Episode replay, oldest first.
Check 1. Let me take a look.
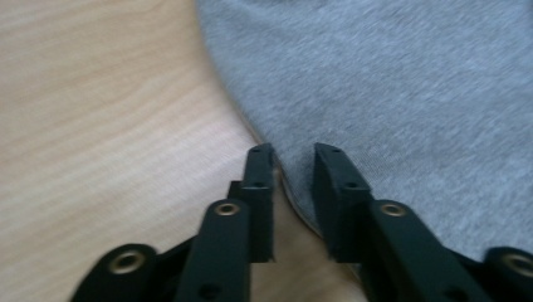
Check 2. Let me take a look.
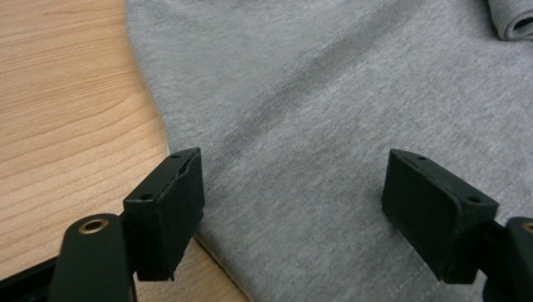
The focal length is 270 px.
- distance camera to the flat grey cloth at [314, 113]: 4.5 in.
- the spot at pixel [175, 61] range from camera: 5.5 in.
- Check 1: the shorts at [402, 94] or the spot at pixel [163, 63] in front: The shorts at [402, 94].
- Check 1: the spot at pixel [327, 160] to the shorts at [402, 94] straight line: 2.1 in.
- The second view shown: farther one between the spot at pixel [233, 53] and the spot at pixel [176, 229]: The spot at pixel [233, 53].
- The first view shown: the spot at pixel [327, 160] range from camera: 3.3 in.
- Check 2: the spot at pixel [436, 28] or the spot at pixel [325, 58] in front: The spot at pixel [325, 58].
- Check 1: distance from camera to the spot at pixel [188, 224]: 4.4 in.
